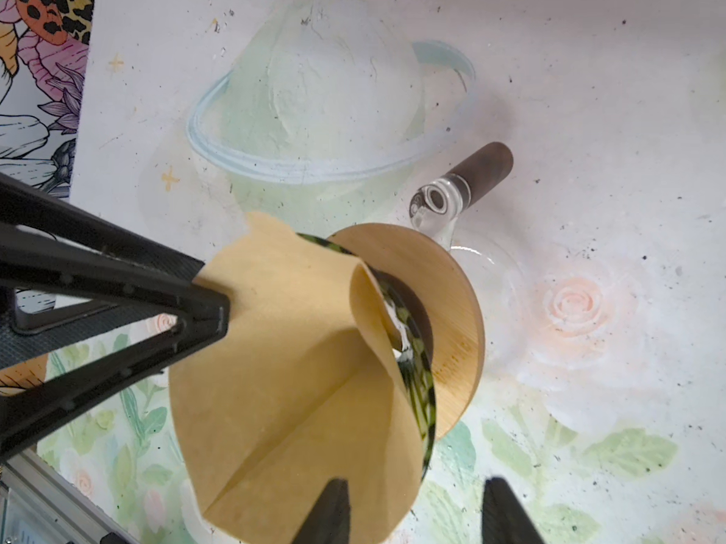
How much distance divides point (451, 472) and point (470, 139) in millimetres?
228

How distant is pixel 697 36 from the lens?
212 millimetres

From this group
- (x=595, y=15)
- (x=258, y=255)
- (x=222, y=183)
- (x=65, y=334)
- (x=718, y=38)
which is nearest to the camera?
(x=258, y=255)

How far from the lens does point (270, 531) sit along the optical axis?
13.6cm

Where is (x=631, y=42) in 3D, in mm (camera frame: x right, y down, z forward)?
(164, -131, 228)

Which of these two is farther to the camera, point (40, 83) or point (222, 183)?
point (40, 83)

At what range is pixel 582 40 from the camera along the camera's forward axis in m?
0.242

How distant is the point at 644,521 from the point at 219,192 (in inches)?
16.09

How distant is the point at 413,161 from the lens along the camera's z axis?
0.993 ft

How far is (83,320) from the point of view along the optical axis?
17.0 centimetres

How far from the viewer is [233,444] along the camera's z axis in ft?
0.502

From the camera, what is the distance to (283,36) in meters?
0.354

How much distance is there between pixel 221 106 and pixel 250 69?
43 mm

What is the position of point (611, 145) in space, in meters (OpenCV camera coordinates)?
(0.156, -0.073, 0.237)

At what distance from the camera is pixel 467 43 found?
278mm

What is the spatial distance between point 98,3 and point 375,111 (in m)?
0.352

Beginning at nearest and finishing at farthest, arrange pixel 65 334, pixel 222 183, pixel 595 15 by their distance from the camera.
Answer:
pixel 65 334 < pixel 595 15 < pixel 222 183

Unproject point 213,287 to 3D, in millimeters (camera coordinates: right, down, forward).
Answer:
(-48, 5, 144)

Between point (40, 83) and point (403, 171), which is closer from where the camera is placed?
point (403, 171)

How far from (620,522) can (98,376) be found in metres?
0.295

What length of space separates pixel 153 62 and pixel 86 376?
1.288 feet

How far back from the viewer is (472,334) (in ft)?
0.544
